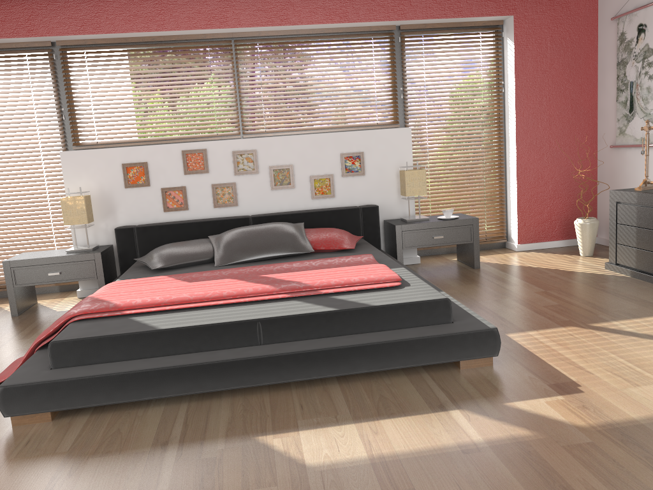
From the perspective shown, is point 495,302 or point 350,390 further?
point 495,302

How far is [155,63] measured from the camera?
15.6 ft

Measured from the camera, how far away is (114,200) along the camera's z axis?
4629mm

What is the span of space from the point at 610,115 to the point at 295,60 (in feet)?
9.30

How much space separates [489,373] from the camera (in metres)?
2.56

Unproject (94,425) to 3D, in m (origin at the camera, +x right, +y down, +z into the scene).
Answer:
(-0.95, 0.74, 2.33)

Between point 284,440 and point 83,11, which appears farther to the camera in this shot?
point 83,11

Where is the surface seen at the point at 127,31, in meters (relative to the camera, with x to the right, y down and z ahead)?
(-1.60, -1.71, 4.54)

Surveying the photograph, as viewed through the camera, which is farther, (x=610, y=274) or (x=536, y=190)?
(x=536, y=190)

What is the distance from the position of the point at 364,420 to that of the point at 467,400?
444mm

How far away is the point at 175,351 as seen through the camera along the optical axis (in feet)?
8.40

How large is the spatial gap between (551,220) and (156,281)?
367cm

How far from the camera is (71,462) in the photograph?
2.05m

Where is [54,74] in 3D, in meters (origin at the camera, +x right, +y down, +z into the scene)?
(-2.26, -1.42, 4.71)

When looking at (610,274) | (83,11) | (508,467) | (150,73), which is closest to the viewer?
(508,467)

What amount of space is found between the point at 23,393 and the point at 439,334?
1.80m

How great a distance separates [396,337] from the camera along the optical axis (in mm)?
2577

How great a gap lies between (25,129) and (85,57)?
0.78m

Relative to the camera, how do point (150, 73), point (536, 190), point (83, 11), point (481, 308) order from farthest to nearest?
point (536, 190) > point (150, 73) > point (83, 11) > point (481, 308)

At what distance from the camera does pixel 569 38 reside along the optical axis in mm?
5060

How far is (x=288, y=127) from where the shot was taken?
16.6 feet

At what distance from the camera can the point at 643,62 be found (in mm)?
4523

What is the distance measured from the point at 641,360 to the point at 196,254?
2819mm
